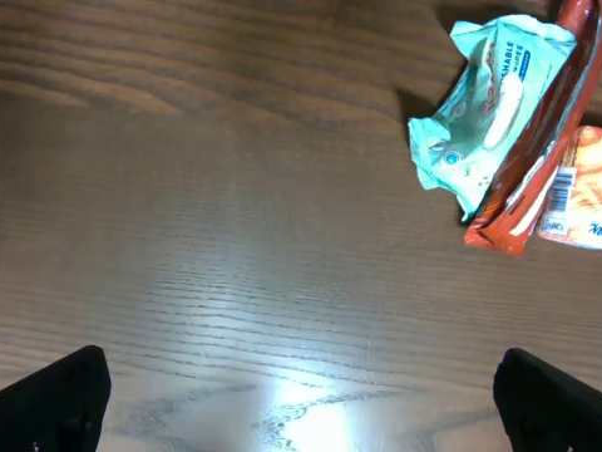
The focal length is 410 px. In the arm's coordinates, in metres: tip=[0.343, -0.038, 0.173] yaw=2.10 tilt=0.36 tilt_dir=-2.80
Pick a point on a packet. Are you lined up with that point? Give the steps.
Packet: at (598, 192)
Going straight down, the gripper lands at: (278, 248)
Gap right in the image ≈ 0.198 m
Gap up in the image ≈ 0.040 m
Image right, in the arm's axes = (cos(yaw), sin(yaw)) = (cos(2.10), sin(2.10)) = (-0.505, 0.863)
Image up, in the arm's axes = (-sin(yaw), cos(yaw)) = (-0.863, -0.505)
Move = gap right × image right + gap up × image up = 0.198 × (-0.505, 0.863) + 0.040 × (-0.863, -0.505) = (-0.135, 0.151) m
Goal = tip + move = (0.343, -0.038) + (-0.135, 0.151) = (0.208, 0.113) m
Distance to move = √((-0.135)² + 0.151²) = 0.203 m
Lined up (within 0.02 m)? 0.203 ≥ 0.02, so no
